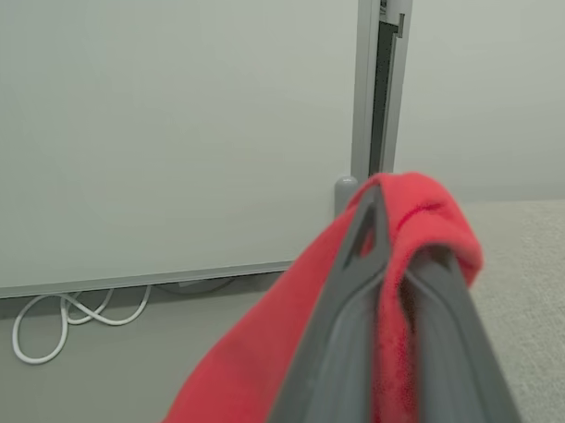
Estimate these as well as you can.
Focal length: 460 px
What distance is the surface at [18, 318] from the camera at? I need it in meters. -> 0.863
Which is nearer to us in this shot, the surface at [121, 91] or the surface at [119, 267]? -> surface at [121, 91]
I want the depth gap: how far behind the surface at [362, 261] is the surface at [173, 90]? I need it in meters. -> 0.577
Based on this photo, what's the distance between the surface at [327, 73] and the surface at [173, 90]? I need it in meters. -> 0.209
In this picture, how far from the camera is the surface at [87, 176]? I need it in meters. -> 0.715
